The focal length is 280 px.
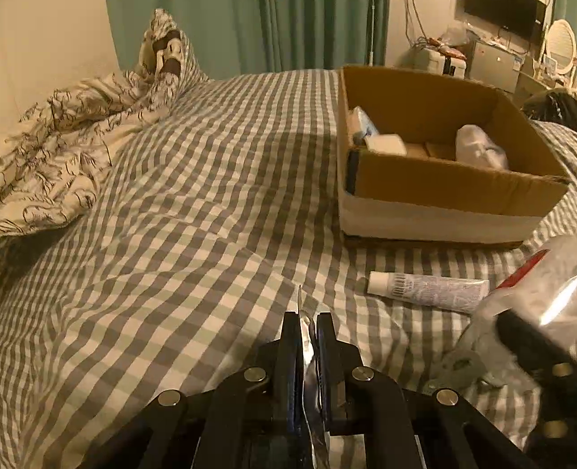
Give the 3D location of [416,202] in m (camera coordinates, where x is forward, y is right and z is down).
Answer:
(0.190, 0.095, -0.025)

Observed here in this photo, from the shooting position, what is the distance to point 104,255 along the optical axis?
0.589ft

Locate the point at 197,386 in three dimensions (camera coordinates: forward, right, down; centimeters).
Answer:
(10.1, -4.0, 6.4)

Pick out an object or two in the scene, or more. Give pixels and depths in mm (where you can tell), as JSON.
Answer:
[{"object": "cardboard box", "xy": [446, 182], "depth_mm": 170}, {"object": "thin silvery foil packet", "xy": [311, 375]}, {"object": "bluish pack", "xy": [361, 122], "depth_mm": 256}, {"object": "small white block", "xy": [385, 144], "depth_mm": 211}]

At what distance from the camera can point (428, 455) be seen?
0.050m

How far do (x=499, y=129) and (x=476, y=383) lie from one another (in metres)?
0.297

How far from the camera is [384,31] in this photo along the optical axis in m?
1.543

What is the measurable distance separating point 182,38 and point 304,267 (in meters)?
0.500

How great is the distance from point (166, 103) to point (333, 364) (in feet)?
1.406

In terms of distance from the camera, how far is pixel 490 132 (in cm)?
27.7

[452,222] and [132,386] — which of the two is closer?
[132,386]

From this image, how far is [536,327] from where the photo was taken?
0.077 meters

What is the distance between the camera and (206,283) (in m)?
0.159

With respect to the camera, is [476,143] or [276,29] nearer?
[476,143]

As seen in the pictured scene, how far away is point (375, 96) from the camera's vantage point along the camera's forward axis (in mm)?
296

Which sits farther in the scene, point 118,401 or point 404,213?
point 404,213

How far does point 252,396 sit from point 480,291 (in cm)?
21.9

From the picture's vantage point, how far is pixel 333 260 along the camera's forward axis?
0.771ft
